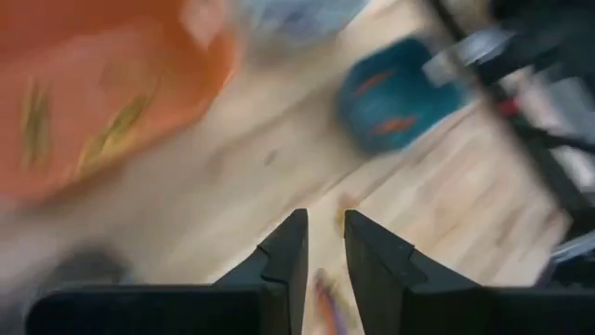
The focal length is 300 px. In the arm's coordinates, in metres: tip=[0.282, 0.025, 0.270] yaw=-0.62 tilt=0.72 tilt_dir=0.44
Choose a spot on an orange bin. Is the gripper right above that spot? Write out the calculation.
Orange bin: pixel (116, 65)
Where the gripper would land: (217, 243)
Offset right in the picture ≈ -0.137 m
Offset up in the picture ≈ 0.211 m
Picture right, in the arm's axes = (cos(yaw), sin(yaw)) = (cos(-0.62), sin(-0.62)) = (0.814, -0.581)
Picture up, in the arm's axes = (-sin(yaw), cos(yaw)) = (0.581, 0.814)
Move = offset right × picture right + offset up × picture up = -0.137 × (0.814, -0.581) + 0.211 × (0.581, 0.814) = (0.011, 0.251) m
Target = tip + move = (0.282, 0.025) + (0.011, 0.251) = (0.293, 0.276) m
Length of the move = √(0.011² + 0.251²) = 0.251 m
Lined up (within 0.02 m)? 0.251 ≥ 0.02, so no
